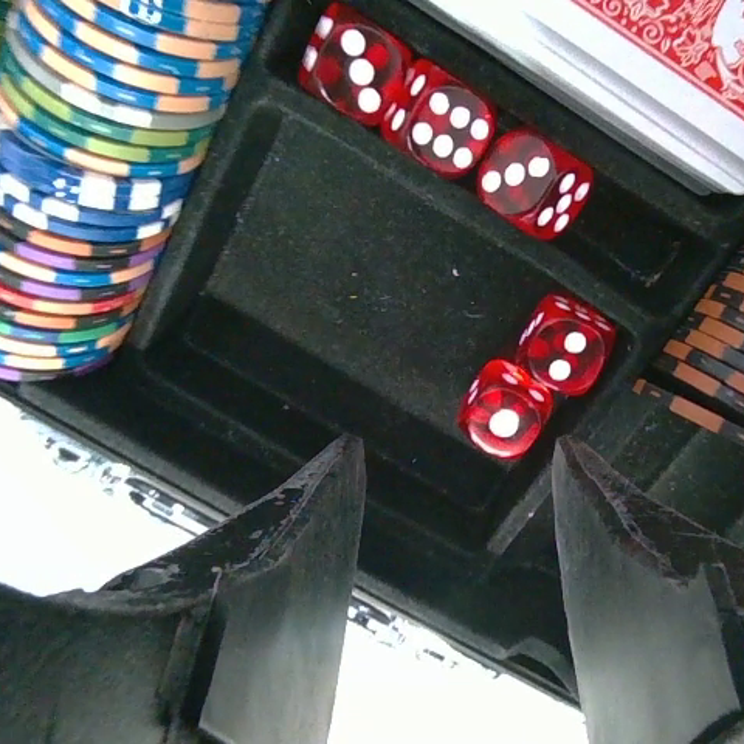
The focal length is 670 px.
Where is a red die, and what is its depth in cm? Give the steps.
Pixel: (507, 402)
Edge pixels: (482, 448), (527, 373)
Size in pixels = sqrt((527 - 482)**2 + (448 - 373)**2) = 87 px
Physical size ~ 2.1 cm
Depth = focal length * physical size / size in pixels = 670 * 2.1 / 87 = 16.2 cm
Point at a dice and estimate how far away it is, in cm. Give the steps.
Pixel: (535, 182)
Edge pixels: (490, 154), (577, 213)
Size in pixels = sqrt((577 - 490)**2 + (213 - 154)**2) = 105 px
Physical size ~ 2.2 cm
Depth = focal length * physical size / size in pixels = 670 * 2.2 / 105 = 14.0 cm
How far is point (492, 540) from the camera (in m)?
0.166
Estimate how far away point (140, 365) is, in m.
0.156
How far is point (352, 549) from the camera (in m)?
0.127
